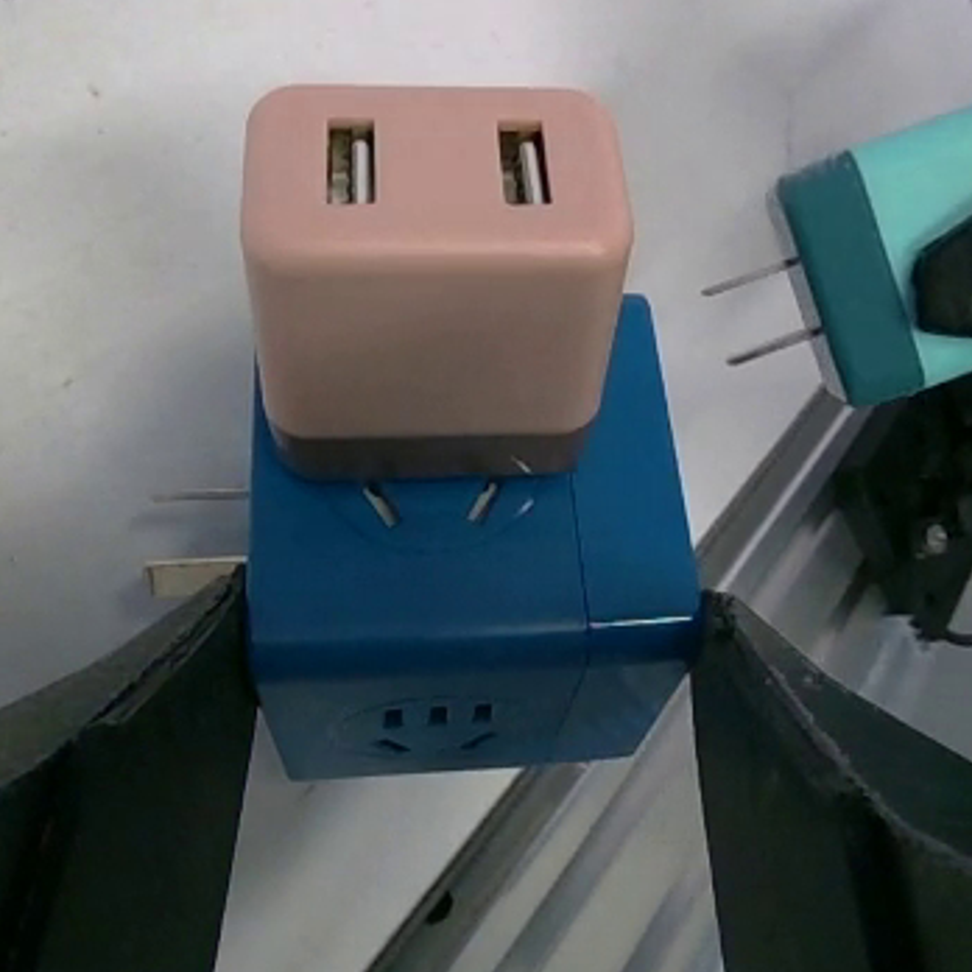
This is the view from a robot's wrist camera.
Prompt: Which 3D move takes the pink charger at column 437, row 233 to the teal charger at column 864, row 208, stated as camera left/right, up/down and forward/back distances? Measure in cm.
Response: right: 6.2, up: 1.9 and forward: 6.5

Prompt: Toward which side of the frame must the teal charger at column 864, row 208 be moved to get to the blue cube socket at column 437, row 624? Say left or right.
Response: left

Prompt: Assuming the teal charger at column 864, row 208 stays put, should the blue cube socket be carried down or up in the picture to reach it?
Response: up

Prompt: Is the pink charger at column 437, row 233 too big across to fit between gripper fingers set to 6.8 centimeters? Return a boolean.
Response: false

